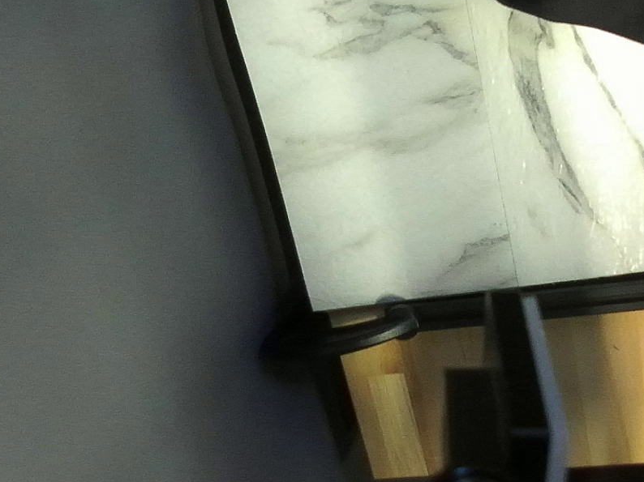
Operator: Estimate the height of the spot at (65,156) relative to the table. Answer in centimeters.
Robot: 17.6 cm
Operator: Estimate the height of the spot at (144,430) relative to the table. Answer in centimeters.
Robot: 19.7 cm
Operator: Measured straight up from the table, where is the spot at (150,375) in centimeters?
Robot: 17.4 cm
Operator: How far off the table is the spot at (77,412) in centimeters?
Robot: 24.1 cm
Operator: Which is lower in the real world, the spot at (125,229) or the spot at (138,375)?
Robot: the spot at (125,229)
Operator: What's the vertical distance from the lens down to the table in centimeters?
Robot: 57.4 cm
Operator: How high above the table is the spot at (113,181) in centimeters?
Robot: 14.4 cm
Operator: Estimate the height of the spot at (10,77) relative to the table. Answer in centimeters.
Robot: 19.5 cm
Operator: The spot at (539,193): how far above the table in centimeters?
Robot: 0.0 cm
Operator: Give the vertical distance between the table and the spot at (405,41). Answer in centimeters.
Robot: 0.0 cm
